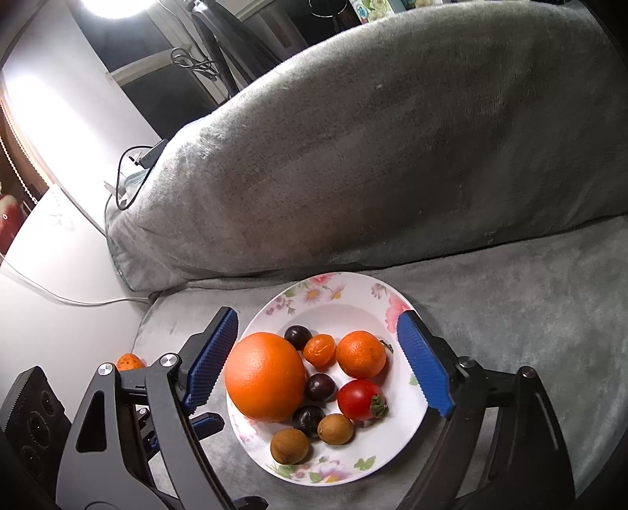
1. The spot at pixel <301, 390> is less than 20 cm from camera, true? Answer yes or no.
yes
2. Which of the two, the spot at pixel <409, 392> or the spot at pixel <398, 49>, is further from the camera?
the spot at pixel <409, 392>
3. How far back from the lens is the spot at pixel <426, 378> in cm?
7.6 cm
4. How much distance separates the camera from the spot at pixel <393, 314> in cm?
16.5 cm
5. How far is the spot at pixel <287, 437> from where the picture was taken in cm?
12.7 cm
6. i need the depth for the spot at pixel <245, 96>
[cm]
13.8 cm
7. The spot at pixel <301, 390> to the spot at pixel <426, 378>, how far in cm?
11.1 cm
